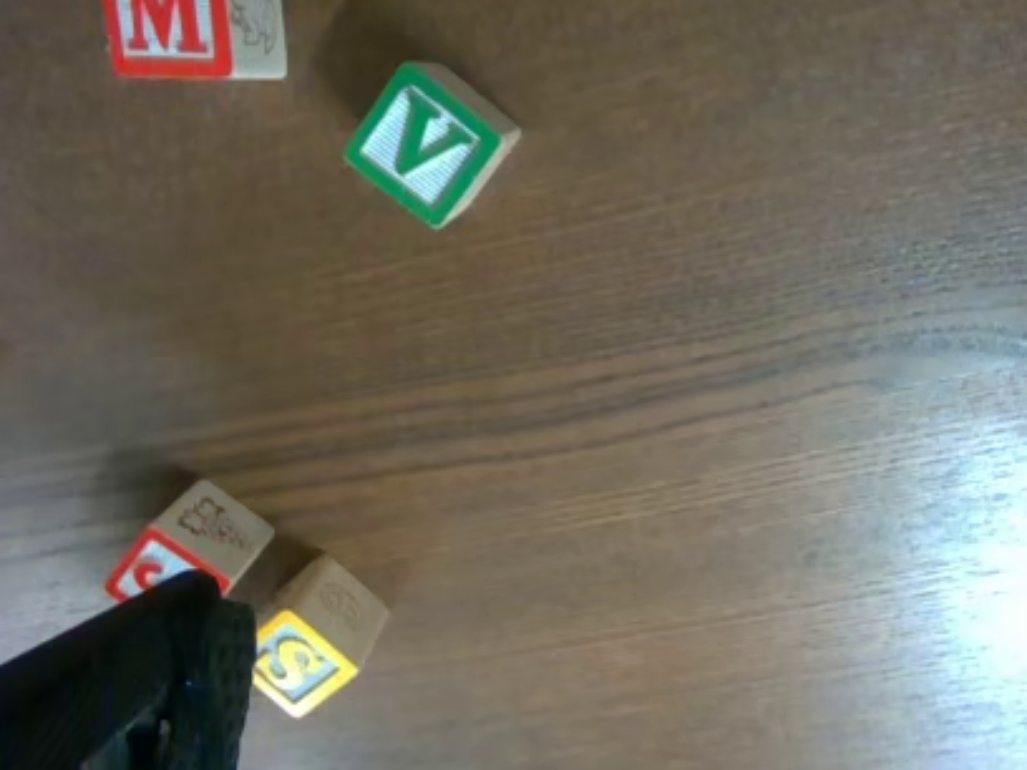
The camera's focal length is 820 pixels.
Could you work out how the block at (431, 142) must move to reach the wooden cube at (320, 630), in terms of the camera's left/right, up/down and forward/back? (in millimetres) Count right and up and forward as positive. -45, -139, +46
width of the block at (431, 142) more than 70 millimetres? No.
